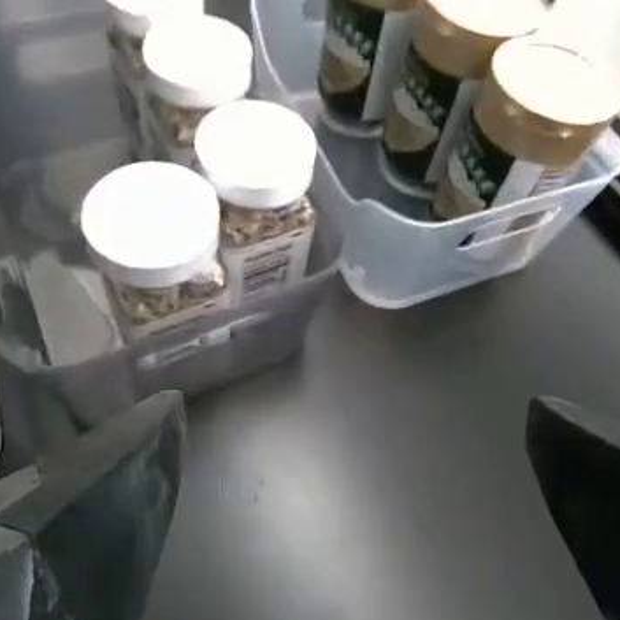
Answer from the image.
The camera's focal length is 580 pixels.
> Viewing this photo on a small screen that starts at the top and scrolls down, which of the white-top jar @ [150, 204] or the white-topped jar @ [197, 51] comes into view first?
The white-topped jar
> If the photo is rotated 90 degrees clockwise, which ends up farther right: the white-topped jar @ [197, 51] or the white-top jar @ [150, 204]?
The white-topped jar
